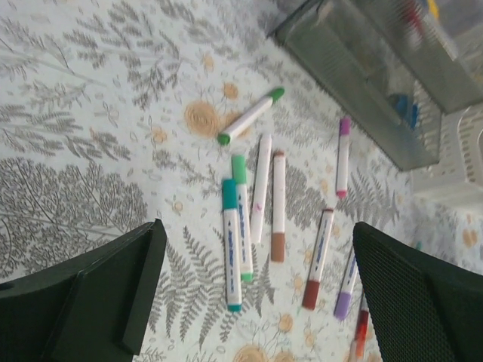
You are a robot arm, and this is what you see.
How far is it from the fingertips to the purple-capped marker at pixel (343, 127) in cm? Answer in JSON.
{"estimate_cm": 35.4}
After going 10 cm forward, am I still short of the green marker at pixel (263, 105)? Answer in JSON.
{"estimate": true}
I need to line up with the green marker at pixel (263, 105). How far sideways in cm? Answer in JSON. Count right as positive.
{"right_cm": 0.4}
